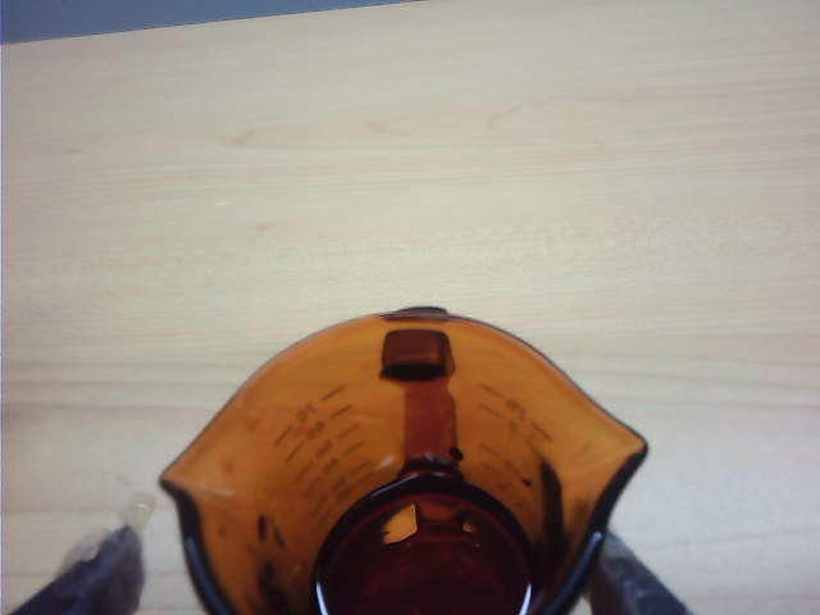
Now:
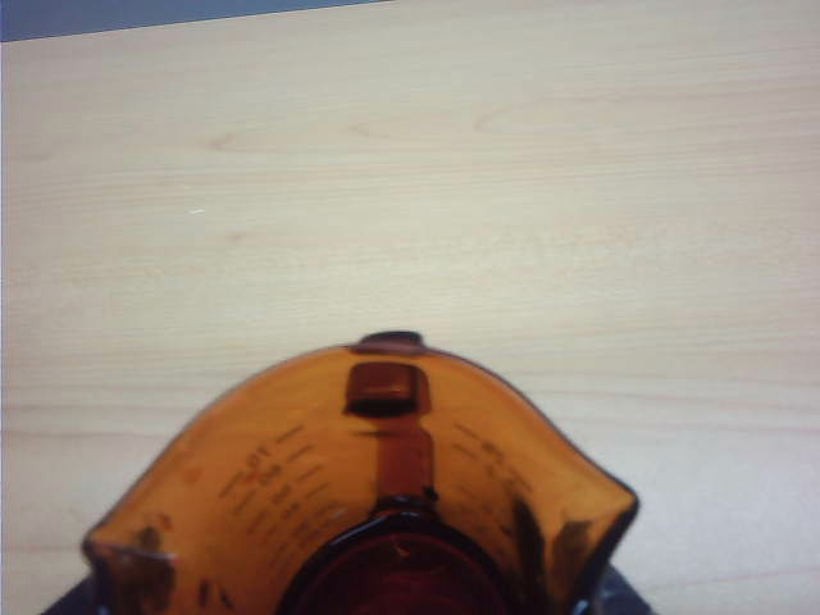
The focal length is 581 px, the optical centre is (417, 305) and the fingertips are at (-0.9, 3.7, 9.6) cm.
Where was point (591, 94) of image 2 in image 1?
[598, 93]
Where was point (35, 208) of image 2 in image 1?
[66, 199]
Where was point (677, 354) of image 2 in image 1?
[682, 337]
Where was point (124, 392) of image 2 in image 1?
[162, 369]
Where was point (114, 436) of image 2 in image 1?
[154, 408]
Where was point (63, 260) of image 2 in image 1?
[97, 248]
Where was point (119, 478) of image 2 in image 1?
[162, 445]
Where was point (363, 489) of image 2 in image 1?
[393, 449]
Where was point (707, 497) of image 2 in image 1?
[710, 466]
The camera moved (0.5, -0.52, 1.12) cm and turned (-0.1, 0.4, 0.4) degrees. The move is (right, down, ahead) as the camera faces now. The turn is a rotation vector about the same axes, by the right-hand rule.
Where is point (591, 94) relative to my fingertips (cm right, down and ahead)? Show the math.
Match in image 1: (598, 93)
Lens distortion: small
With the camera's turn undone = (598, 93) rotated by (0.1, -0.4, -0.4) degrees = (592, 91)
Parallax in y = 91 - 94 = -3 px, too small to triangulate
Depth ≈ 28.8 cm
Right of the camera = (x - centre x) * depth / focal length = (591 - 417) * 28.8 / 581 = 8.6 cm
Down from the camera = (y - centre y) * depth / focal length = (94 - 305) * 28.8 / 581 = -10.5 cm
Offset = (right, down, depth) - fingertips = (8.6, -10.5, 28.8) - (-0.9, 3.7, 9.6) = (9.5, -14.2, 19.2) cm
Is that point where the fingertips would close? no
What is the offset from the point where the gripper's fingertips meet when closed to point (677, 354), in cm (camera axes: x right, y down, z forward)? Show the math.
Match in image 1: (682, 337)
Lens distortion: small
With the camera's turn undone = (682, 337) rotated by (0.1, -0.4, -0.4) degrees = (677, 334)
Parallax in y = 334 - 354 = -20 px
Pixels from centre = 334 - 305 = 29 px
Depth = (focal length * move down - pixels from centre * move ahead) / parallax = (581 * (-0.52) - 29 * 1.12) / (-20) = (-302.12 - 32.48) / (-20) = -334.6 / (-20) = 16.7 cm
Right of the camera = (x - centre x) * depth / focal length = (677 - 417) * 16.7 / 581 = 7.5 cm
Down from the camera = (y - centre y) * depth / focal length = (354 - 305) * 16.7 / 581 = 1.4 cm
Offset = (right, down, depth) - fingertips = (7.5, 1.4, 16.7) - (-0.9, 3.7, 9.6) = (8.4, -2.3, 7.1) cm
Is that point where the fingertips would close? no
